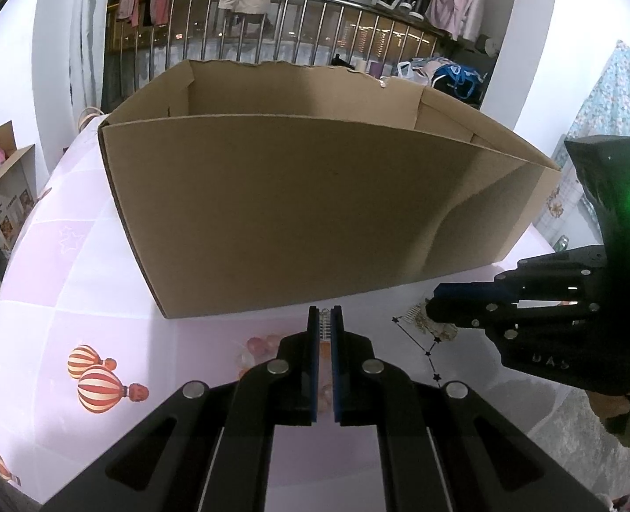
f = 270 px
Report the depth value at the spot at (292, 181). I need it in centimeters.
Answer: 9.4
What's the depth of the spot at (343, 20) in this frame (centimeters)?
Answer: 155.0
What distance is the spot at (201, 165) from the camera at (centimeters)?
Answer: 7.9
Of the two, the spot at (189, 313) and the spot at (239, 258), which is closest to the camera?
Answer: spot at (239, 258)
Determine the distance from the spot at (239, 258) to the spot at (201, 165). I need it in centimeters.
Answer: 4.9
